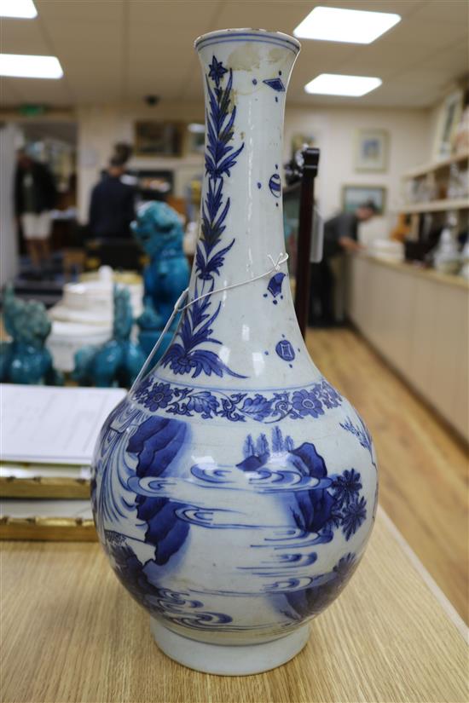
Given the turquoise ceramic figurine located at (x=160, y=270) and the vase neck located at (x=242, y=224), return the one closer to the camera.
The vase neck.
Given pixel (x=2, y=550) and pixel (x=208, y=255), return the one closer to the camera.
Pixel (x=208, y=255).
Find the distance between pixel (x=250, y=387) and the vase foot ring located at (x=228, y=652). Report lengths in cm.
18.4 centimetres.
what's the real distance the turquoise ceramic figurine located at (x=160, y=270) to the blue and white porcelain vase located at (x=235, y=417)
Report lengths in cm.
60.6 centimetres.
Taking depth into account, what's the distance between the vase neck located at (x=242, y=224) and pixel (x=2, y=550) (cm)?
35.6 centimetres.
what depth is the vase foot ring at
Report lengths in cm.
69.2 centimetres.
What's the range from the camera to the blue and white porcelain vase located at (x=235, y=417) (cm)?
64.7 centimetres.
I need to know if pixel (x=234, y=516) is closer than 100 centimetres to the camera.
Yep.
